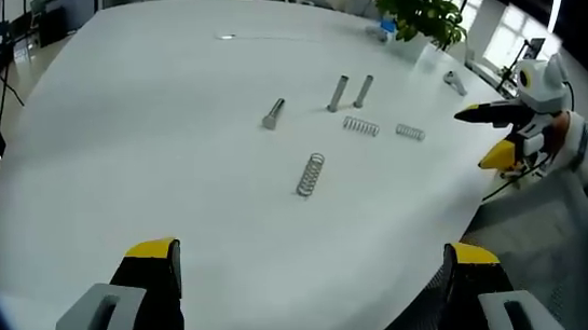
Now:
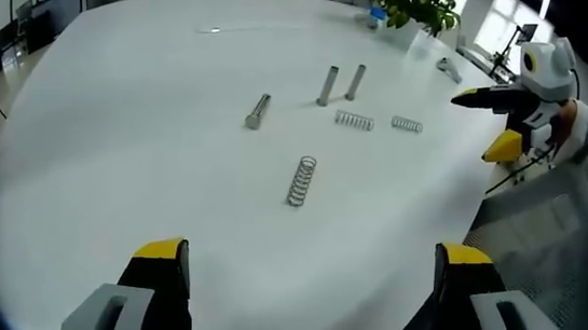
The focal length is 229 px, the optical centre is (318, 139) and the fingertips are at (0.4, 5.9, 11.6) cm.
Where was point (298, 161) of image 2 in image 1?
[308, 159]
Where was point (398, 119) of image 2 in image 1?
[402, 126]
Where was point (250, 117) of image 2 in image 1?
[267, 117]
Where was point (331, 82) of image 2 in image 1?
[341, 90]
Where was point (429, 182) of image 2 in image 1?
[434, 188]
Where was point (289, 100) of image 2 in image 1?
[301, 106]
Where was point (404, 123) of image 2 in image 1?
[407, 131]
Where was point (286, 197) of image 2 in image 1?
[295, 188]
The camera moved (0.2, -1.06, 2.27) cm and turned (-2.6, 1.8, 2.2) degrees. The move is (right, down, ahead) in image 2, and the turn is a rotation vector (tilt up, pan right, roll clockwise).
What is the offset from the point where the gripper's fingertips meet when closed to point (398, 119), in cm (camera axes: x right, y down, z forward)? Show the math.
Match in image 1: (402, 126)
Lens distortion: small
Without the rotation = (402, 126) rotated by (2.6, -1.8, -2.2) degrees = (393, 113)
Shift in y = 113 - 119 = -6 px, too small to triangulate
Depth by eye ≈ 33.5 cm
Right of the camera ≈ 12.3 cm
Down from the camera ≈ -3.2 cm
From the fingertips = (right, down, depth) - fingertips = (12.3, -3.2, 33.5) - (0.4, 5.9, 11.6) = (11.9, -9.1, 21.9) cm
Is that point where the fingertips would close? no
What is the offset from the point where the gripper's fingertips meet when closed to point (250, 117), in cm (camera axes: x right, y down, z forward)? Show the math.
Match in image 1: (267, 117)
Lens distortion: small
Without the rotation = (267, 117) rotated by (2.6, -1.8, -2.2) degrees = (258, 108)
Shift in y = 108 - 117 = -9 px, too small to triangulate
Depth by eye ≈ 24.2 cm
Right of the camera ≈ -7.4 cm
Down from the camera ≈ -2.5 cm
From the fingertips = (right, down, depth) - fingertips = (-7.4, -2.5, 24.2) - (0.4, 5.9, 11.6) = (-7.8, -8.4, 12.6) cm
Is that point where the fingertips would close? no
